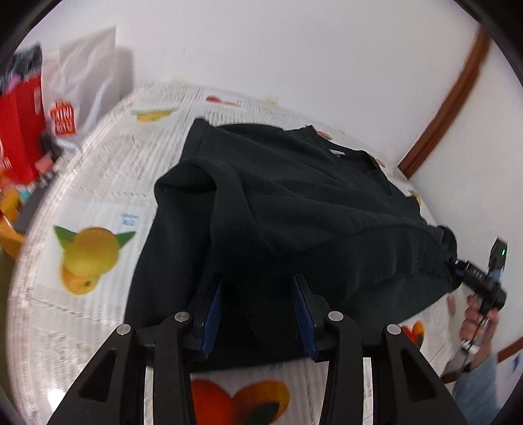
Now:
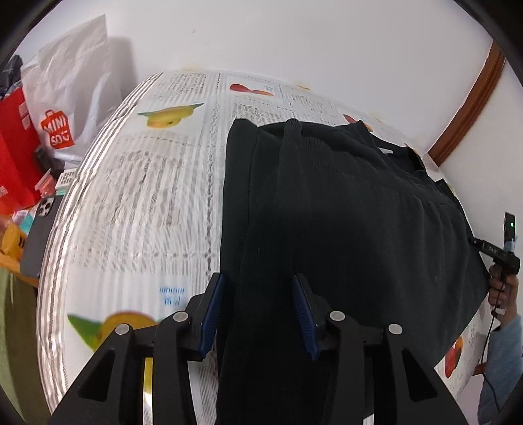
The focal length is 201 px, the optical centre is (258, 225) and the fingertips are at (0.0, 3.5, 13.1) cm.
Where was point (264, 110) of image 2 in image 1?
[228, 116]
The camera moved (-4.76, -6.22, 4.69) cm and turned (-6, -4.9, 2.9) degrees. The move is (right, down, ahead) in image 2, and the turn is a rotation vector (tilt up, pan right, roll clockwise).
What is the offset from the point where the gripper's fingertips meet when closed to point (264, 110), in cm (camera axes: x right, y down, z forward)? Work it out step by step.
Same point in image 1: (228, 116)
Lens distortion: too large to triangulate
Depth ≈ 26.7 cm
Right of the camera ≈ 0.9 cm
Down from the camera ≈ -17.4 cm
Offset = (right, down, depth) - fingertips = (0.9, -17.4, 26.7) - (0.0, 3.5, 13.1) = (0.9, -20.9, 13.6) cm
If I closed now, would that point be between the fingertips? no
